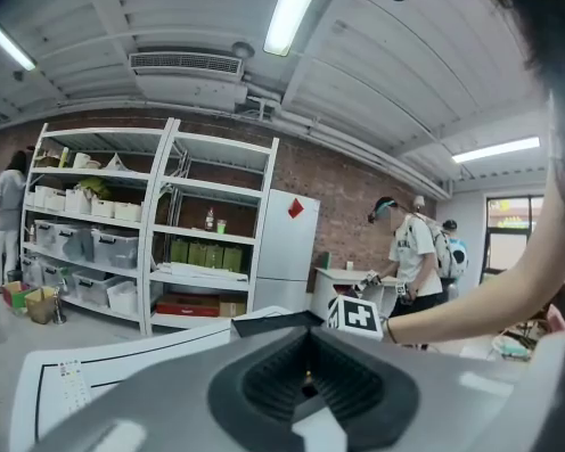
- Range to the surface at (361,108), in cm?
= 191.0
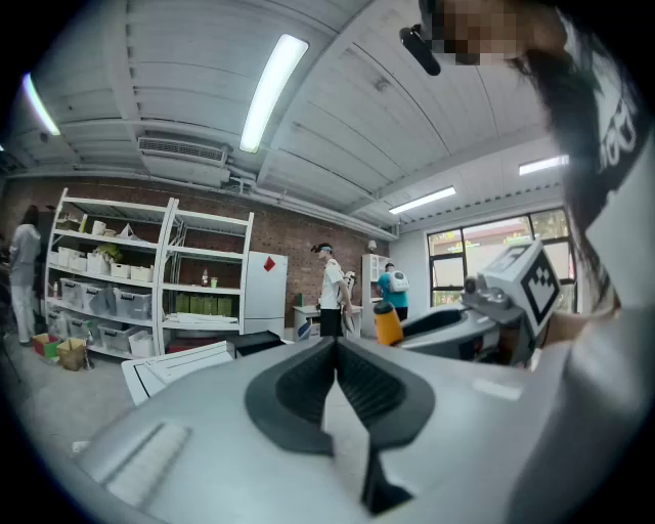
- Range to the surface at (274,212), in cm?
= 267.8
